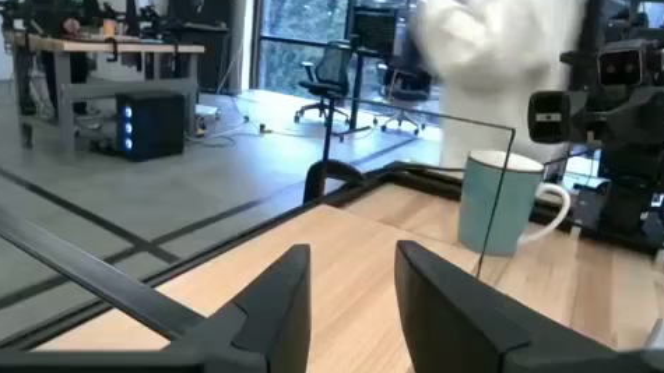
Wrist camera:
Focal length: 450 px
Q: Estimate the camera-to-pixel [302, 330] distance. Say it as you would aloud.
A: eight centimetres
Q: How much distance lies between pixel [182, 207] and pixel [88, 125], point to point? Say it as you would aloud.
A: one hundred fifty-three centimetres
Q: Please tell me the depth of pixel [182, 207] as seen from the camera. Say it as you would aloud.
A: two hundred fifty-two centimetres
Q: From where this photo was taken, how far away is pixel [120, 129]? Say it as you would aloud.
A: three hundred six centimetres
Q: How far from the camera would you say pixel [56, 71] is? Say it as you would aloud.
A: two hundred seventy-six centimetres
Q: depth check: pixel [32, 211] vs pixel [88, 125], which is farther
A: pixel [88, 125]
